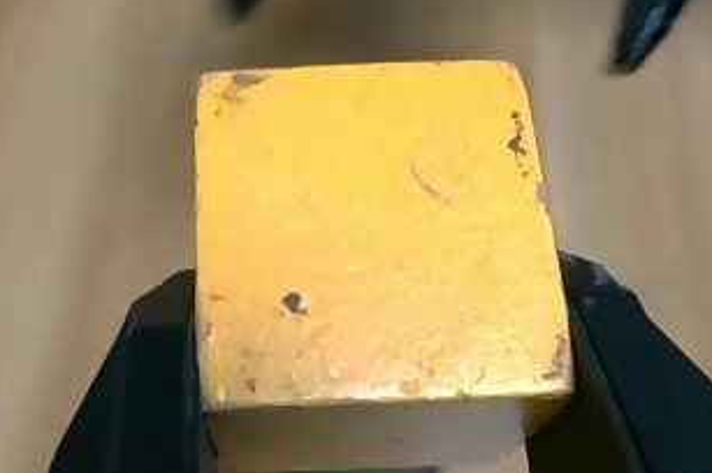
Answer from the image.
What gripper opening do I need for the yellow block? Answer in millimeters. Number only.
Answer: 41
